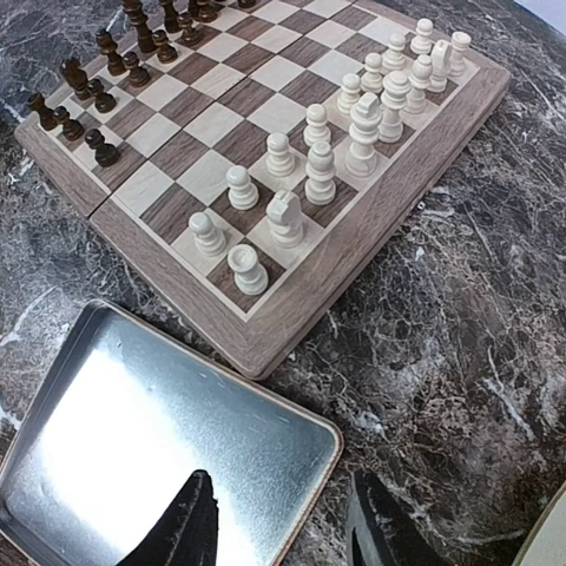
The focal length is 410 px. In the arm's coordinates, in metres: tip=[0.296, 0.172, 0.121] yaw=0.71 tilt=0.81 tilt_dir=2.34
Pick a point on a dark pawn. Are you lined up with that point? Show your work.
Dark pawn: pixel (72, 126)
Where the gripper would land if lowered straight down: (296, 459)
Offset right in the picture ≈ -0.155 m
Offset up in the picture ≈ 0.211 m
Picture right, in the arm's axes = (cos(yaw), sin(yaw)) = (cos(0.71), sin(0.71)) = (0.758, 0.652)
Picture up, in the arm's axes = (-sin(yaw), cos(yaw)) = (-0.652, 0.758)
Move = offset right * picture right + offset up * picture up = -0.155 * (0.758, 0.652) + 0.211 * (-0.652, 0.758) = (-0.255, 0.059) m
Goal = tip + move = (0.296, 0.172) + (-0.255, 0.059) = (0.041, 0.231) m
Distance to move = sqrt((-0.255)^2 + 0.059^2) = 0.262 m
Lined up (within 0.02 m)? 0.262 >= 0.02, so no
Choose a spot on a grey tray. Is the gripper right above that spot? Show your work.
Grey tray: pixel (132, 412)
Where the gripper would land if lowered straight down: (296, 459)
Offset right in the picture ≈ -0.093 m
Offset up in the picture ≈ 0.023 m
Picture right, in the arm's axes = (cos(yaw), sin(yaw)) = (cos(0.71), sin(0.71)) = (0.758, 0.652)
Picture up, in the arm's axes = (-sin(yaw), cos(yaw)) = (-0.652, 0.758)
Move = offset right * picture right + offset up * picture up = -0.093 * (0.758, 0.652) + 0.023 * (-0.652, 0.758) = (-0.085, -0.043) m
Goal = tip + move = (0.296, 0.172) + (-0.085, -0.043) = (0.211, 0.129) m
Distance to move = sqrt((-0.085)^2 + (-0.043)^2) = 0.095 m
Lined up (within 0.02 m)? 0.095 >= 0.02, so no
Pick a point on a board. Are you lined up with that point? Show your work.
Board: pixel (276, 58)
Where the gripper would land if lowered straight down: (296, 459)
Offset right in the picture ≈ -0.008 m
Offset up in the picture ≈ 0.262 m
Picture right, in the arm's axes = (cos(yaw), sin(yaw)) = (cos(0.71), sin(0.71)) = (0.758, 0.652)
Picture up, in the arm's axes = (-sin(yaw), cos(yaw)) = (-0.652, 0.758)
Move = offset right * picture right + offset up * picture up = -0.008 * (0.758, 0.652) + 0.262 * (-0.652, 0.758) = (-0.177, 0.193) m
Goal = tip + move = (0.296, 0.172) + (-0.177, 0.193) = (0.119, 0.365) m
Distance to move = sqrt((-0.177)^2 + 0.193^2) = 0.262 m
Lined up (within 0.02 m)? 0.262 >= 0.02, so no
